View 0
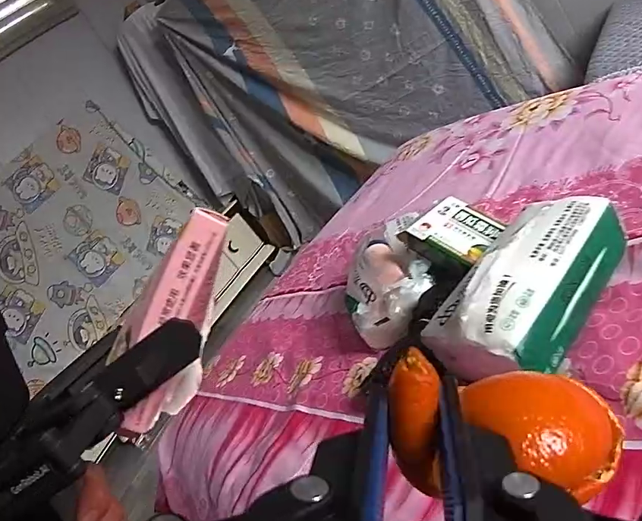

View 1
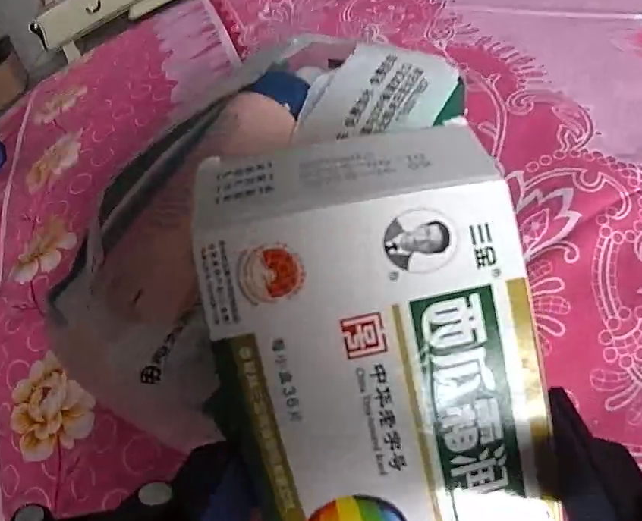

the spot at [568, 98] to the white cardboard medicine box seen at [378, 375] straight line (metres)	0.17
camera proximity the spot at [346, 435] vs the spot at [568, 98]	spot at [346, 435]
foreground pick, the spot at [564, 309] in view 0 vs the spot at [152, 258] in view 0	spot at [564, 309] in view 0
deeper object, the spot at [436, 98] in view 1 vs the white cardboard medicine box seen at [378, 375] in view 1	spot at [436, 98] in view 1
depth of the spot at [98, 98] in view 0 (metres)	2.53
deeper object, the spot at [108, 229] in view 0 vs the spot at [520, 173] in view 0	spot at [108, 229] in view 0
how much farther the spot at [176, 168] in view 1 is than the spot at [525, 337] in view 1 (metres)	0.04
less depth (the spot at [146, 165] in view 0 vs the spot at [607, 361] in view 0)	spot at [607, 361] in view 0
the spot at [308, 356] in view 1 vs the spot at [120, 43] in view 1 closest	spot at [308, 356] in view 1
